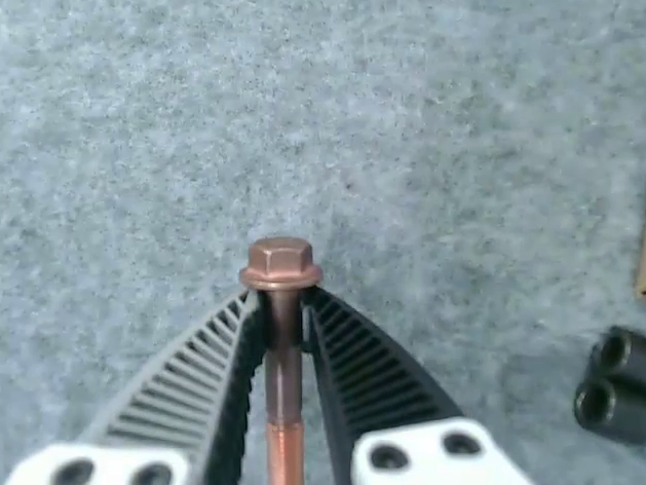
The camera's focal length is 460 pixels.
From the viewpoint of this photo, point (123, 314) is 6 inches away.
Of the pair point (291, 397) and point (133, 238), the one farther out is point (133, 238).
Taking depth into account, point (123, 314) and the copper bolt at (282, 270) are 3 inches apart.
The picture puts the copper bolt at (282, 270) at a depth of 5 inches.
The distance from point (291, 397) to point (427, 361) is 2 inches.
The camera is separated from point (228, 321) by 4 inches.
